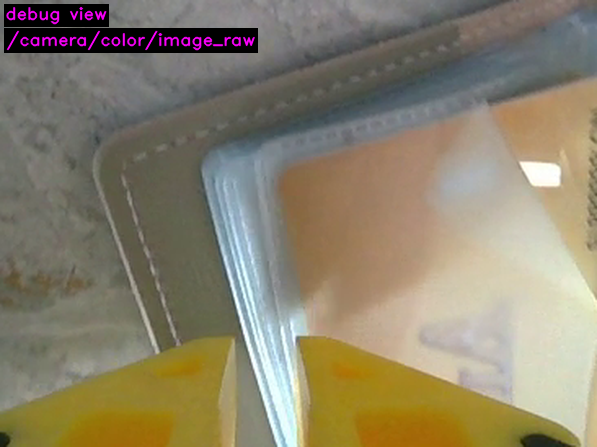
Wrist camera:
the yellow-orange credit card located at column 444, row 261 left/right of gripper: right
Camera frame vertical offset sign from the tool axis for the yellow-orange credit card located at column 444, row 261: up
